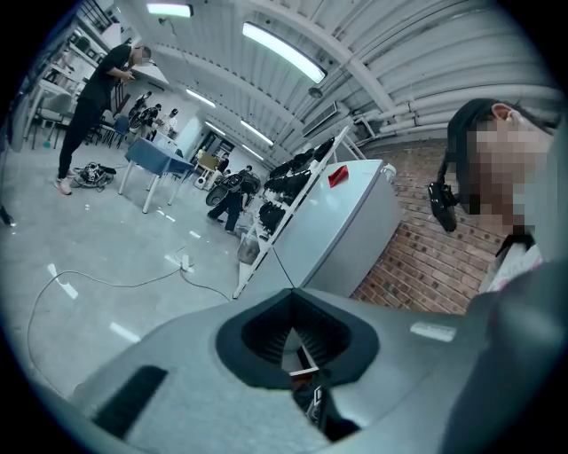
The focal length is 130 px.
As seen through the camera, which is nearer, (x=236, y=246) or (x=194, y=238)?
(x=194, y=238)

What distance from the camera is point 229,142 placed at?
14.519 feet

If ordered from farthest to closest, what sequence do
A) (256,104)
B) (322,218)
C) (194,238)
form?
(256,104)
(194,238)
(322,218)

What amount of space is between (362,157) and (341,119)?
1.02 metres

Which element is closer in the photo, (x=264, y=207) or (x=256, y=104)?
(x=264, y=207)

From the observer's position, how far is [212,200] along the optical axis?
2.36 m

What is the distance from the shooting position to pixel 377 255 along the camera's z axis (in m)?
0.88

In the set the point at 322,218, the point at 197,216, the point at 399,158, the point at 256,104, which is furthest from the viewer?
the point at 256,104

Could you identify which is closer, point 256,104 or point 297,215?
point 297,215

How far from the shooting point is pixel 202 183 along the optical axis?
13.461ft

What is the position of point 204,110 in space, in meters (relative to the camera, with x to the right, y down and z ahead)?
(-2.956, -3.980, 3.377)

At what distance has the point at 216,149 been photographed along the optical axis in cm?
437.8

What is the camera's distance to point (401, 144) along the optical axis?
1.23 m

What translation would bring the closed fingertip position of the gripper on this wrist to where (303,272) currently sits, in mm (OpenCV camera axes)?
(68, 213, 587)

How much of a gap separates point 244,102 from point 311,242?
423.3cm

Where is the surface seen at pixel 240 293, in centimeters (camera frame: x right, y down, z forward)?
(-47.8, 68.2, 118.1)

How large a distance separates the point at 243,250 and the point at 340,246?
1265 millimetres

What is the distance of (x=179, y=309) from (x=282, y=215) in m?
1.12

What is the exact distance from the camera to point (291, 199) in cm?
125.2

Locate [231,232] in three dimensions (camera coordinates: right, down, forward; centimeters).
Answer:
(-119.0, 18.9, 262.6)

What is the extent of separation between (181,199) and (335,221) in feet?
9.88

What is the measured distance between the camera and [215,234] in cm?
213.2

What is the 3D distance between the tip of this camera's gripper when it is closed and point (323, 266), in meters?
0.64

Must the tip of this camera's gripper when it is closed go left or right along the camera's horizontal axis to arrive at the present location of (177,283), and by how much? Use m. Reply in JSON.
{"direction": "left", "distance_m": 0.961}

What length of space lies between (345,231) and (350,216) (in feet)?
0.28

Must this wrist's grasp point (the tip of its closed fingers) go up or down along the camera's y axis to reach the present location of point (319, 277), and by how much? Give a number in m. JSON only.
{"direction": "down", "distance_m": 0.249}

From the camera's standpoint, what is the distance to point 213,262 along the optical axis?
58.37 inches
